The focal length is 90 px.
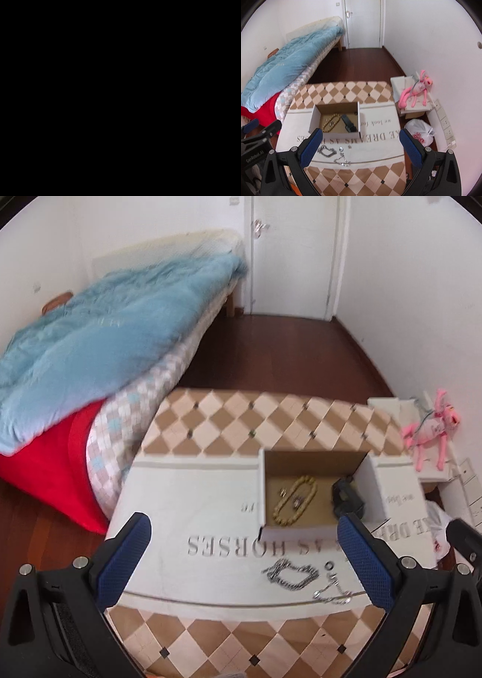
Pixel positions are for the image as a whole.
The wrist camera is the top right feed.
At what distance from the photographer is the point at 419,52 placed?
2.395ft

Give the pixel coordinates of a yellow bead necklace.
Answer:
(331,122)

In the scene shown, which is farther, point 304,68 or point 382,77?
point 382,77

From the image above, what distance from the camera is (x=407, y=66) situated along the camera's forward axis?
1089mm

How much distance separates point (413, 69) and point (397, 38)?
2.239 feet

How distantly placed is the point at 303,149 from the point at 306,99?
1.550 feet

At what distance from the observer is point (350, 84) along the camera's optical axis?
20.33 inches

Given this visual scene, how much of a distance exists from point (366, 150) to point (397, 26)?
1.681 m

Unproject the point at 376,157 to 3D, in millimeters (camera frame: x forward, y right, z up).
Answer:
(279, 55, -191)

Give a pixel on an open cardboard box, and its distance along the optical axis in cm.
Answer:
(312, 120), 30.4 cm

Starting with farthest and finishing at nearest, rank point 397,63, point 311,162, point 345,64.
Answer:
1. point 345,64
2. point 397,63
3. point 311,162

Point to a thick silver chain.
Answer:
(327,151)

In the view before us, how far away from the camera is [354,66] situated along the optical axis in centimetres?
148.7

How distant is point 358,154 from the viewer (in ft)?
0.953

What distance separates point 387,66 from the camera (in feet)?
4.877

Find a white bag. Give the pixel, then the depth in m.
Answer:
(420, 131), 0.596 m

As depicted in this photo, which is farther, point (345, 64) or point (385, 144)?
point (345, 64)

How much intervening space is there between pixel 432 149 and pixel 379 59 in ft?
5.512

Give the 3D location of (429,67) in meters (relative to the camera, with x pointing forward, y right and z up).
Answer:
(0.642, 0.638, 0.321)

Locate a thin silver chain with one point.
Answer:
(342,160)

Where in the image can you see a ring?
(341, 149)

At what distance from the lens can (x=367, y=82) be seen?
0.520m

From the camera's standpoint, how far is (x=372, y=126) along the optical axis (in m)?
0.355
